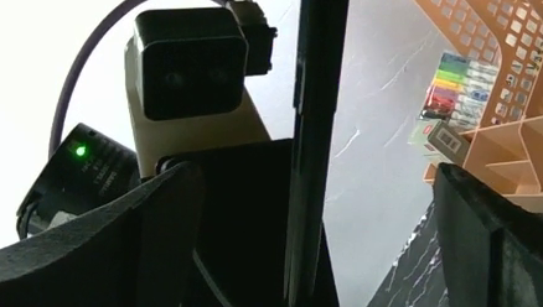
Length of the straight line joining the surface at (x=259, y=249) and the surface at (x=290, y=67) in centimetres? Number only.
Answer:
61.3
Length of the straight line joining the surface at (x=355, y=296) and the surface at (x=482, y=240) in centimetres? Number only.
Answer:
83.3
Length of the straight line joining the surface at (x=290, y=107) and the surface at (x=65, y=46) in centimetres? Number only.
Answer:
31.9
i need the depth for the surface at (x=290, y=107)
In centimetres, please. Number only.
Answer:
80.5
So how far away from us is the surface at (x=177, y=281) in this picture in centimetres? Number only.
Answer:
13.1
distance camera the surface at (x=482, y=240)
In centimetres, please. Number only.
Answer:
9.4
